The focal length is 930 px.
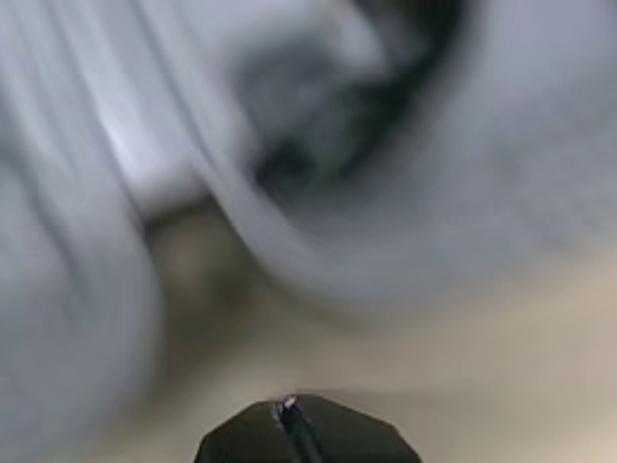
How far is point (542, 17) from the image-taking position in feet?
0.372

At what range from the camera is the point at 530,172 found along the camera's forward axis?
0.112m

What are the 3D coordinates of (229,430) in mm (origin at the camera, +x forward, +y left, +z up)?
(86, 8, -19)

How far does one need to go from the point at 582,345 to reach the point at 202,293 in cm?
4.4

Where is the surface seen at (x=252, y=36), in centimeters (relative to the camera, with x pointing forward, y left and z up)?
(9.9, 0.6, 1.9)

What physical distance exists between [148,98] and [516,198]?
0.146ft

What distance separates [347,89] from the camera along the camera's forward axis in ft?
0.350

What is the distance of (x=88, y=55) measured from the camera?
0.317ft

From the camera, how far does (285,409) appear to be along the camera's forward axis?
0.096 m

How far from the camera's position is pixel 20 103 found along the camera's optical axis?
0.308 feet

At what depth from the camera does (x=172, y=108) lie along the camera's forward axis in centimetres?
9.5

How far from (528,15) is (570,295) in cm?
3.2

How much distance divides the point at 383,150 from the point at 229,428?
38mm

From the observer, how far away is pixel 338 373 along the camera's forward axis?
0.107 m

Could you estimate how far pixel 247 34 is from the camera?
99mm

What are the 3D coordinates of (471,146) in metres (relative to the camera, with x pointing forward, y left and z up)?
(0.111, -0.018, 0.009)

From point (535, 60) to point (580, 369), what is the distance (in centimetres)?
3.5
